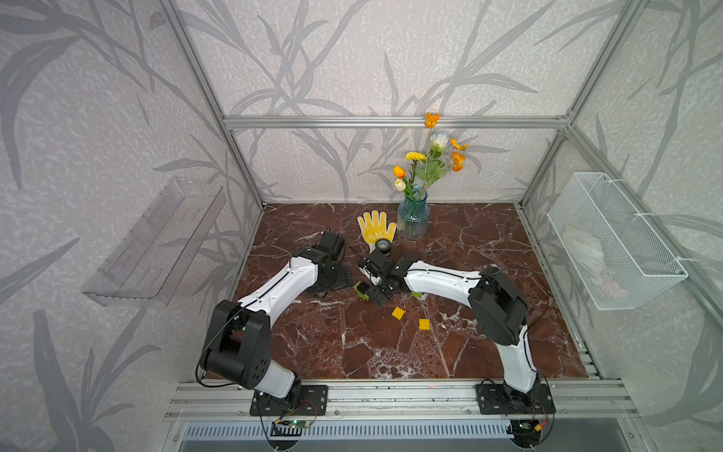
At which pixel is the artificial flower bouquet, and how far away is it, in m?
(425, 171), 0.968 m
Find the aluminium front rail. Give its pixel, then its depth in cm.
(349, 401), 76.5 cm
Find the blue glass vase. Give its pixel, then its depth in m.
(412, 214), 1.040 m
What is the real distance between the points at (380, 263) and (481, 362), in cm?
42.8
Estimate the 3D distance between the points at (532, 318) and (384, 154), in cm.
77.8
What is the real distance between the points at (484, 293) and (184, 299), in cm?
82.9
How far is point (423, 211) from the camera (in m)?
1.036
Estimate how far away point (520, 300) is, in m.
0.546
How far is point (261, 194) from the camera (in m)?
1.228
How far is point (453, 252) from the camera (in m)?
1.074
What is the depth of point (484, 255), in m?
1.061
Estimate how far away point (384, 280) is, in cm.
77.4
